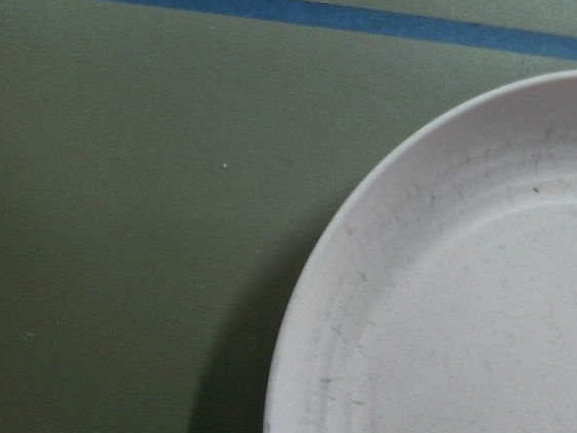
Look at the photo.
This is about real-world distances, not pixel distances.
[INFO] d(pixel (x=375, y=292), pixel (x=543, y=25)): 12.5 cm
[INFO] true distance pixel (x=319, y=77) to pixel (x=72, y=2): 9.3 cm
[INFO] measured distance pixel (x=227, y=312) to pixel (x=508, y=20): 15.3 cm
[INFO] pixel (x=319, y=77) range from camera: 17.4 cm
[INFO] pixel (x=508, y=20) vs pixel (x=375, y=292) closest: pixel (x=375, y=292)
